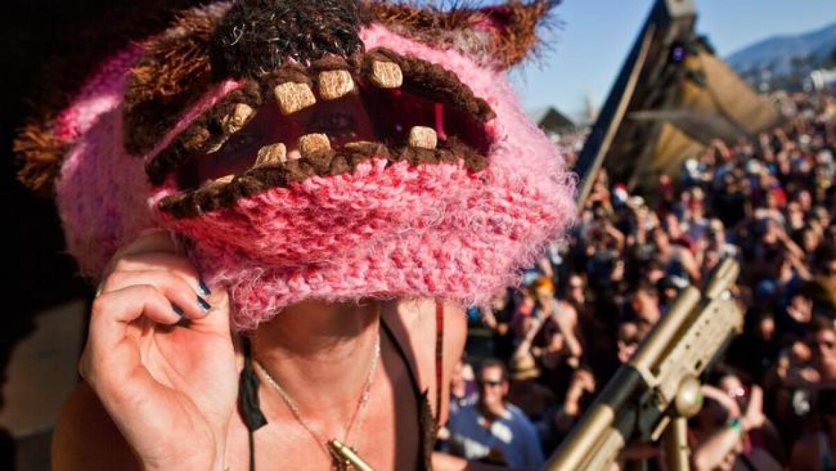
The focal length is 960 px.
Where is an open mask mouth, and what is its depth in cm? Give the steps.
Pixel: (322, 129)
Edges: (146, 166), (480, 99)
Span in pixels = √((480 - 146)² + (166 - 99)²) = 341 px
Real span ≈ 25.0 cm
Depth = focal length × real span / span in pixels = 960 × 25.0 / 341 = 70.4 cm
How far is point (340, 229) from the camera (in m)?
0.684
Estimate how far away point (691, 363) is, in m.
1.002
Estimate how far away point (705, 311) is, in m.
1.036
